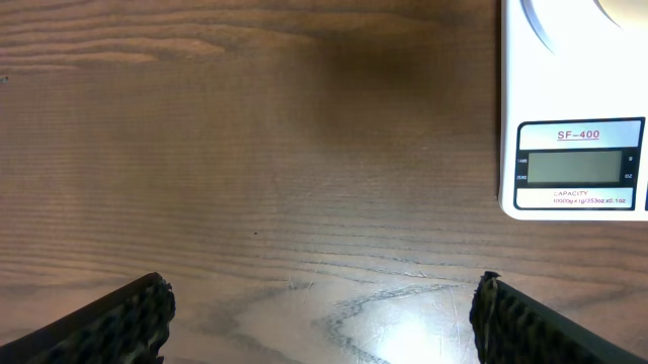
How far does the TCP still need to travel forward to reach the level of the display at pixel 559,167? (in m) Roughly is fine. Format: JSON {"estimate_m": 0.11}
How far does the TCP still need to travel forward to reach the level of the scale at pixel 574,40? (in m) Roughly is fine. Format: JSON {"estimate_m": 0.13}
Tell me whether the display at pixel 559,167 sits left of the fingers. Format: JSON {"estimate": false}
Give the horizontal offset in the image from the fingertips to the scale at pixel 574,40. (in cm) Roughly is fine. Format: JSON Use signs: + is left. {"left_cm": -14}
